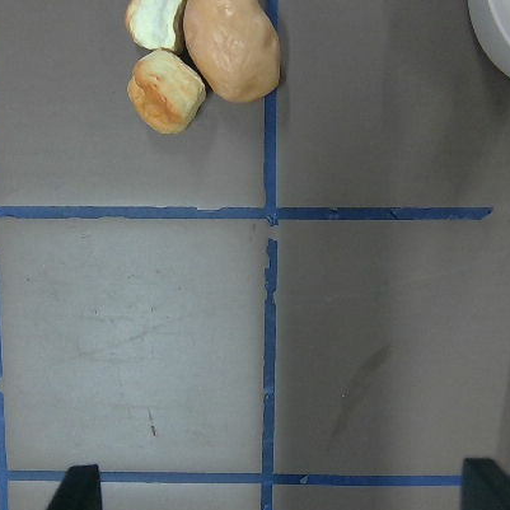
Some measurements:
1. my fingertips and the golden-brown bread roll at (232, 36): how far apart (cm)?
34.0
